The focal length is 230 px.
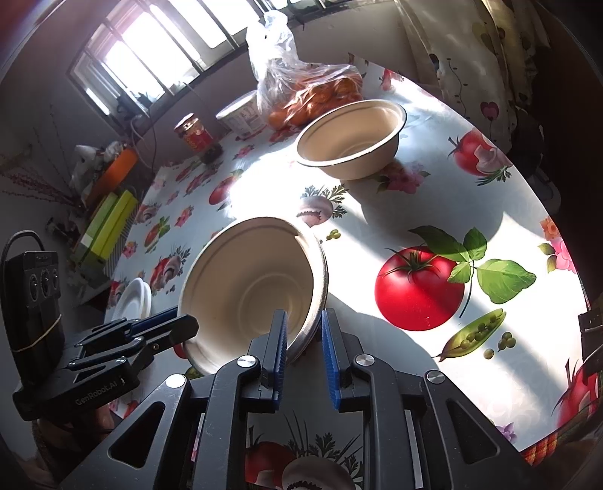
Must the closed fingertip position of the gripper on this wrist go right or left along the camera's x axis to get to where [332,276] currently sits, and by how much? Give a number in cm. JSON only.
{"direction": "right", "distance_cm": 2.5}

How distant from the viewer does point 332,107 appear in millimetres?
341

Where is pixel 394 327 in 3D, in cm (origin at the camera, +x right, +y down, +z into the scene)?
(6.5, 5.0, 14.7)

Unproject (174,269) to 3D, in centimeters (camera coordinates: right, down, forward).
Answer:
(-20.3, 2.1, 33.3)

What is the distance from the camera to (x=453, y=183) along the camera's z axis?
0.180 meters

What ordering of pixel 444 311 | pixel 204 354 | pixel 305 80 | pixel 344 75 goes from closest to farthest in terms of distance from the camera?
pixel 444 311 → pixel 204 354 → pixel 344 75 → pixel 305 80

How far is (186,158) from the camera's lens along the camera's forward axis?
0.734 m

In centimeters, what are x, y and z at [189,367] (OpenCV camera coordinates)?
(-12.3, 12.3, 21.3)

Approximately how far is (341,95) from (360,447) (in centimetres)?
45.0

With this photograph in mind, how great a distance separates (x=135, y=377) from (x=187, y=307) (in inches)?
3.33

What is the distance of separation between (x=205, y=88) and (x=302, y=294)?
0.750 meters

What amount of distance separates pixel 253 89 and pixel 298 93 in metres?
0.335

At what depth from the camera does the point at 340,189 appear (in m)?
0.246

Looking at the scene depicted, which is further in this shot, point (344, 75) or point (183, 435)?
point (344, 75)

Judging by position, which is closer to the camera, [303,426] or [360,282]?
[303,426]

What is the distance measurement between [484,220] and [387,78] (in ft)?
1.129

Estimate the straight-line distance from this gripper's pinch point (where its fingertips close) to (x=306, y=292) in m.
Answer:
0.048

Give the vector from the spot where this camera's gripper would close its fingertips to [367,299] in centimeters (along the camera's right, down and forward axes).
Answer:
(4.9, -0.4, 3.9)

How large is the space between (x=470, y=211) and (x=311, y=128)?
0.676 ft

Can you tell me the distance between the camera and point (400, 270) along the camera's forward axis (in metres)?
0.167

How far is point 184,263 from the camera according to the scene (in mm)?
326

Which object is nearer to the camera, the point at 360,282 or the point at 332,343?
the point at 332,343

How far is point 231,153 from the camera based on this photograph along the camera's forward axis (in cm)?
48.8

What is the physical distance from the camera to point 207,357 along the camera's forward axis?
0.156m

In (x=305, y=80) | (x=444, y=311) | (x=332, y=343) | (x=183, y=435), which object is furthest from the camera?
(x=305, y=80)

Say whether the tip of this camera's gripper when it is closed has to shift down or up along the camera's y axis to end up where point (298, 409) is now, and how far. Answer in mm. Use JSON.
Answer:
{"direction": "down", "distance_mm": 76}

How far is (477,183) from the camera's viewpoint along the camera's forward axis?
16.5 centimetres
